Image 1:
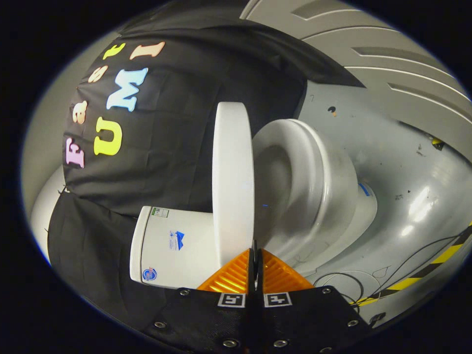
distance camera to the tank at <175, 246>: 17.7 inches
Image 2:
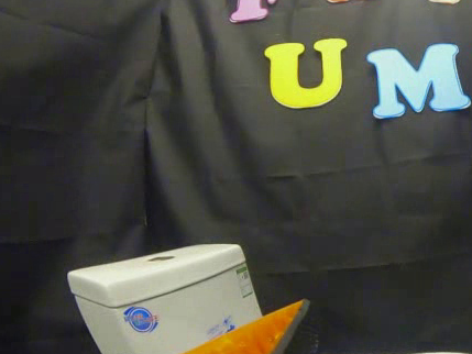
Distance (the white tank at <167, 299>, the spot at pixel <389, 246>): 35.9 inches
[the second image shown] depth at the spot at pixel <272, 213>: 52.5 inches
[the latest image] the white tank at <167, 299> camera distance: 20.9 inches
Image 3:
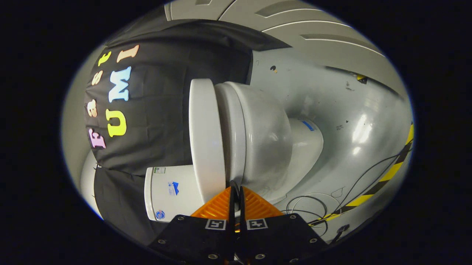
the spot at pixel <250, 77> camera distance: 37.6 inches
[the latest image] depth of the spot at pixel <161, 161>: 42.3 inches
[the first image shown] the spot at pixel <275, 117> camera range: 41.6 inches
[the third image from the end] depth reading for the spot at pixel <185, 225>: 20.9 inches
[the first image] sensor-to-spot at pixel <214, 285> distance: 3.3 inches
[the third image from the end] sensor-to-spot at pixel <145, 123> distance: 37.8 inches
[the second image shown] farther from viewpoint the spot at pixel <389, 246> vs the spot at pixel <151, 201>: the spot at pixel <151, 201>
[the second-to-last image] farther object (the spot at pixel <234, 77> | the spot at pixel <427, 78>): the spot at pixel <234, 77>
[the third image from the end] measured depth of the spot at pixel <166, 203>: 47.7 inches
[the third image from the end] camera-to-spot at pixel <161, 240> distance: 17.7 inches
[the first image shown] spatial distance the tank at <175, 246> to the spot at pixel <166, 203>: 33.4 inches
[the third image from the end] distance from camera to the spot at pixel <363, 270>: 12.0 inches
